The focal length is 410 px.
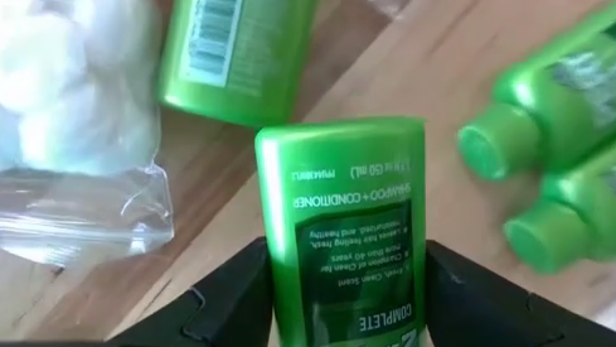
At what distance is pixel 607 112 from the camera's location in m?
0.129

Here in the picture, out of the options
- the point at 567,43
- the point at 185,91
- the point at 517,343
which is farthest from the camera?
the point at 567,43

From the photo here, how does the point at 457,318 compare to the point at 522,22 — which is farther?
the point at 522,22

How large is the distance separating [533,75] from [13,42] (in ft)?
0.472

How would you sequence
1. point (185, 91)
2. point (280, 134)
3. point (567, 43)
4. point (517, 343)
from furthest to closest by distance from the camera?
point (567, 43) > point (185, 91) > point (280, 134) > point (517, 343)

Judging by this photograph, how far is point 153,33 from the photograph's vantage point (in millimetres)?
113

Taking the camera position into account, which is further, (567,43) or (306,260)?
(567,43)

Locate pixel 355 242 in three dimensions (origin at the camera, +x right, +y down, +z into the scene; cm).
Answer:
(1.0, 1.4, 8.4)

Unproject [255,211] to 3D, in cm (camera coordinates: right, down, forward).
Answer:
(-1.7, 1.3, 13.4)

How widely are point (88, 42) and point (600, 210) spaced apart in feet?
0.522

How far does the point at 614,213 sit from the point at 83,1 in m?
0.167

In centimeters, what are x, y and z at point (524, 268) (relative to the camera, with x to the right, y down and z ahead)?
(8.2, 3.6, 15.2)

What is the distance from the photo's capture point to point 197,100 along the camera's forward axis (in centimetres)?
10.9

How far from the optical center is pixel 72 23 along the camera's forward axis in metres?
0.102

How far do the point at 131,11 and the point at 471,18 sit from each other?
0.360 feet

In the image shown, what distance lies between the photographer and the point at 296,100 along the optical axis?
134 mm

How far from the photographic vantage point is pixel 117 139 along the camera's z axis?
114 mm

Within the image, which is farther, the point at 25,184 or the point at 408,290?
the point at 25,184

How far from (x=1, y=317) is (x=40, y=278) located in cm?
1.7

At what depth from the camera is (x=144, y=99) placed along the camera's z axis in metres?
0.114

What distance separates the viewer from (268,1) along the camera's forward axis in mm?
109

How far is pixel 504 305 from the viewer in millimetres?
68

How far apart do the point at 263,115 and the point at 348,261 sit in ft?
0.165
